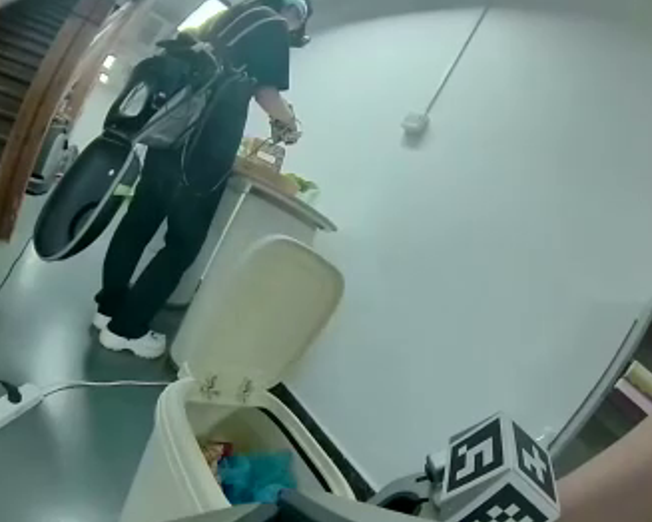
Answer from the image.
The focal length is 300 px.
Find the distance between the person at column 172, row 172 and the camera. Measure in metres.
0.942m or so.
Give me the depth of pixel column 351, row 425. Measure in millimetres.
Close to 1015mm.
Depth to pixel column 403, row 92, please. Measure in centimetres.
147.3cm or so.
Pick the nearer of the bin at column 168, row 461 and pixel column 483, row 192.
It looks like the bin at column 168, row 461 is nearer.
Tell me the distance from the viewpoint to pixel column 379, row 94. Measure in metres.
I'd estimate 1.571m.
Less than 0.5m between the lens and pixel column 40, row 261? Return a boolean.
False
